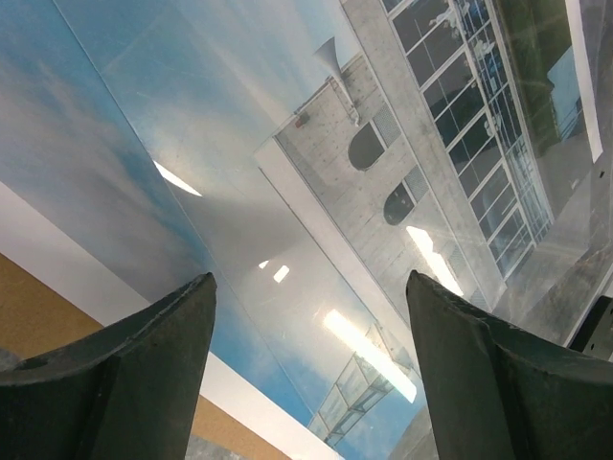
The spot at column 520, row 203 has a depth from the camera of 259 mm.
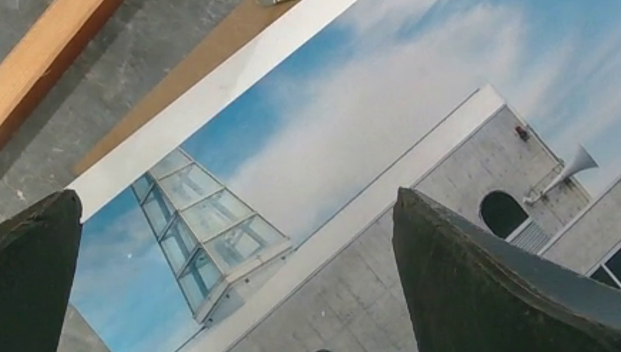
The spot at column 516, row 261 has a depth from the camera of 102 mm.
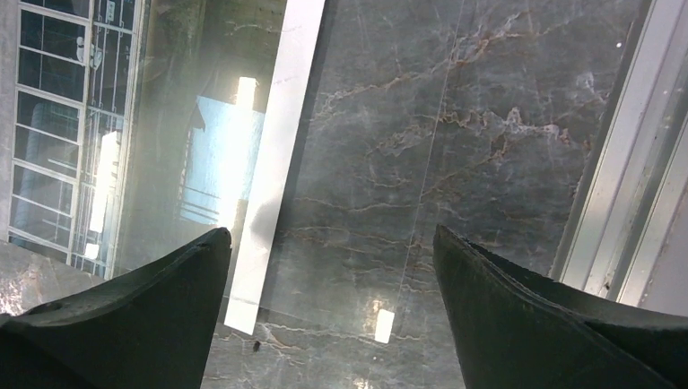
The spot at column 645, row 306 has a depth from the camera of 190 mm.
